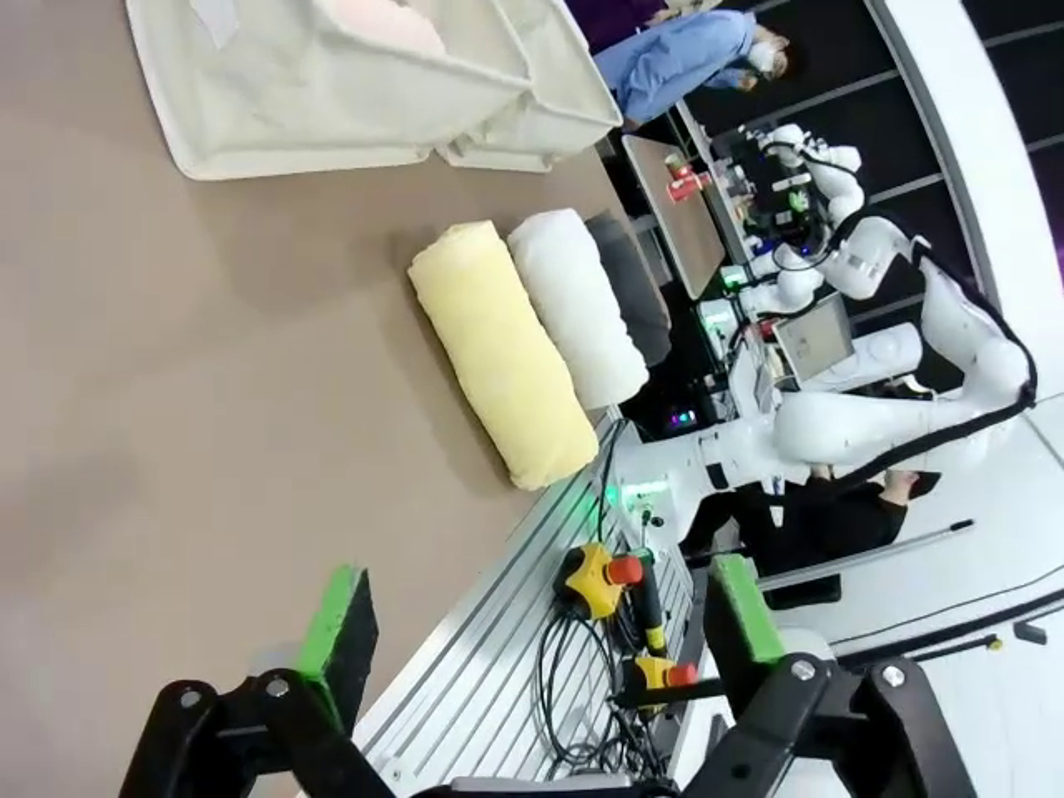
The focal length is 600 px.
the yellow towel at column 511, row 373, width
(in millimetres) Maybe 76 mm.
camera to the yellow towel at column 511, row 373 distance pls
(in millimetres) Its depth is about 453 mm.
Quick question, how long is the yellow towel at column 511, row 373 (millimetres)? That's around 206 mm.
